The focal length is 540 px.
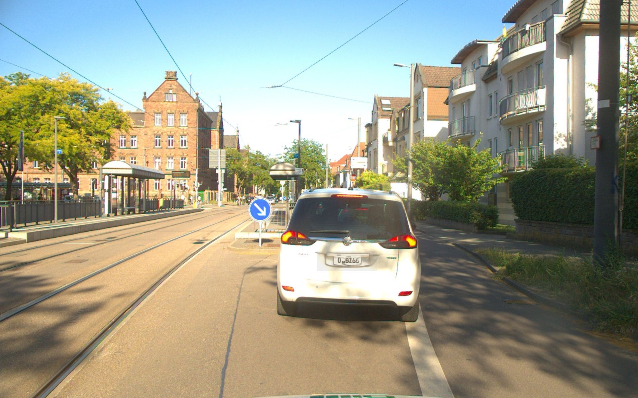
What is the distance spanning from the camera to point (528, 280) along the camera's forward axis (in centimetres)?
986

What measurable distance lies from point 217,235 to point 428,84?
34.1 metres

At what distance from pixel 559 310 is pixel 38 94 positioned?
2180 inches

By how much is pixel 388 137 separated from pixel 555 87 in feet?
128

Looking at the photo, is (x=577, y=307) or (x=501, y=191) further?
(x=501, y=191)

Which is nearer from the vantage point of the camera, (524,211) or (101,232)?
(524,211)

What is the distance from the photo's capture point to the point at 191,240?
61.3 feet

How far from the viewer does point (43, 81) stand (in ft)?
171

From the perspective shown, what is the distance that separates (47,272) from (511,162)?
2307 centimetres

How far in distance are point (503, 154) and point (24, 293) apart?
2523 cm

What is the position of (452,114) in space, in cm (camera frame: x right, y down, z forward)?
(964, -584, 4049)

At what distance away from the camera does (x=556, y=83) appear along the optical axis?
24.9 metres

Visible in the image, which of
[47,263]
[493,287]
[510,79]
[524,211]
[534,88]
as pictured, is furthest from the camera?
[510,79]

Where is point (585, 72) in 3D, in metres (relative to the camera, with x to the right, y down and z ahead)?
(11.56, -5.20, 23.73)

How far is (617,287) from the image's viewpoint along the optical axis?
7399 mm

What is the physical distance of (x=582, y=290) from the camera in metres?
7.84

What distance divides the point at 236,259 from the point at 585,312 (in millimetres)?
8017

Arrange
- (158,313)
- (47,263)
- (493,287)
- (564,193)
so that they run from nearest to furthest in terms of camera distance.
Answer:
(158,313), (493,287), (47,263), (564,193)

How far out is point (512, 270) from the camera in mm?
10863

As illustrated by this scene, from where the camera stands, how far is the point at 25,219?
21196mm

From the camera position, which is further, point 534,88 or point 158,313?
point 534,88

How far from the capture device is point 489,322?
6.94m

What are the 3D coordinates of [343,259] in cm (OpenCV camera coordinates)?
(23, 72, 633)
